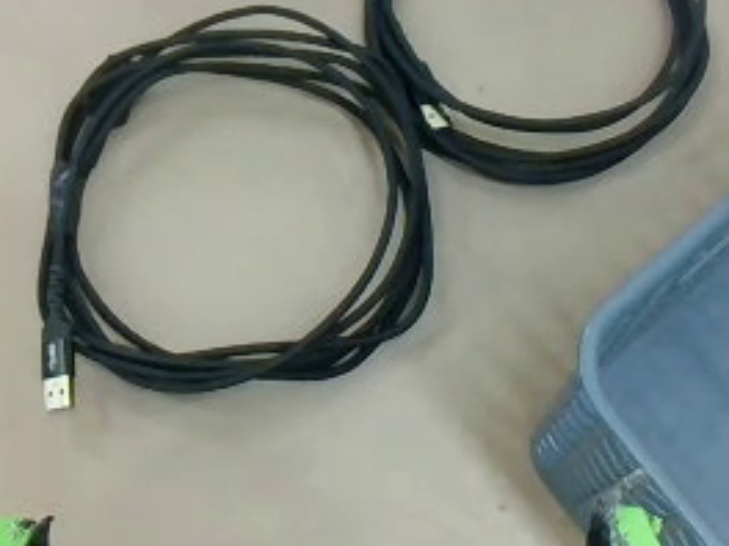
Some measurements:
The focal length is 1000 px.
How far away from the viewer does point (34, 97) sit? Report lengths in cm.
43.6 centimetres

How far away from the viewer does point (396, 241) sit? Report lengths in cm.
42.1 centimetres

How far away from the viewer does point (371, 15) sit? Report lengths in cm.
44.4 centimetres

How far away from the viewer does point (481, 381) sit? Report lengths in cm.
40.3 centimetres

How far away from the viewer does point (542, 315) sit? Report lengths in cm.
41.4 centimetres

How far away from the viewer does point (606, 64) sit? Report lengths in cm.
45.7 centimetres

